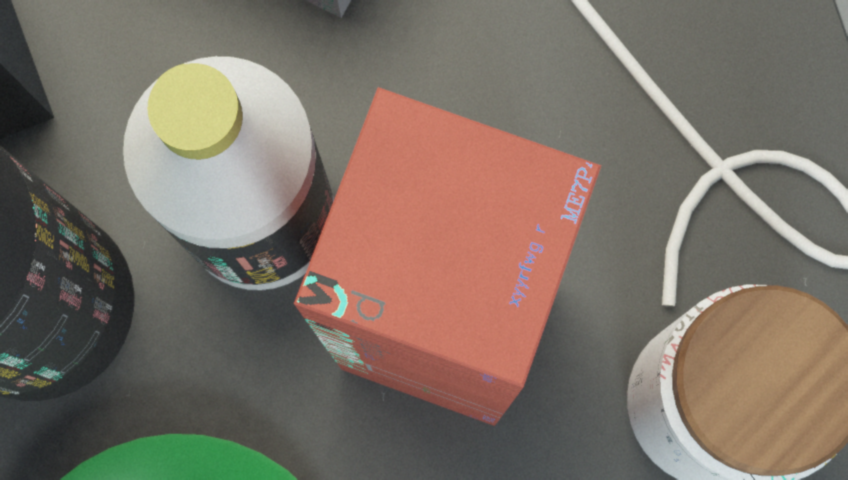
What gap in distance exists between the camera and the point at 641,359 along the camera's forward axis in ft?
1.92

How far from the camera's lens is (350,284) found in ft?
1.35

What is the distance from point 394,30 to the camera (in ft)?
2.11

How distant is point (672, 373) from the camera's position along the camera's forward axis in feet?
1.66

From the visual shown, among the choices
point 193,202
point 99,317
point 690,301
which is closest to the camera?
point 193,202

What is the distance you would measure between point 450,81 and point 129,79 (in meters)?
0.15

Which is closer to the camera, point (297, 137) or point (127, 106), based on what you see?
point (297, 137)

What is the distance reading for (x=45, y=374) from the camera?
1.816 ft

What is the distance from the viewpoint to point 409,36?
0.64 meters

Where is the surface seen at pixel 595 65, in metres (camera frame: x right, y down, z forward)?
(0.079, -0.081, 0.639)

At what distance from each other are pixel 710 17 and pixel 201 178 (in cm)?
27.9

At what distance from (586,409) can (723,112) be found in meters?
0.15

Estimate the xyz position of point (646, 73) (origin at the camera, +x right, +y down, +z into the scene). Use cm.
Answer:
(10.2, -7.7, 63.3)

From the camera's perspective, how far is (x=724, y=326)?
0.50m

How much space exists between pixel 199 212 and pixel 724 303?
19.2 cm

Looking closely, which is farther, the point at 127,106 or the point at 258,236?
the point at 127,106

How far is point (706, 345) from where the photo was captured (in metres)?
0.50
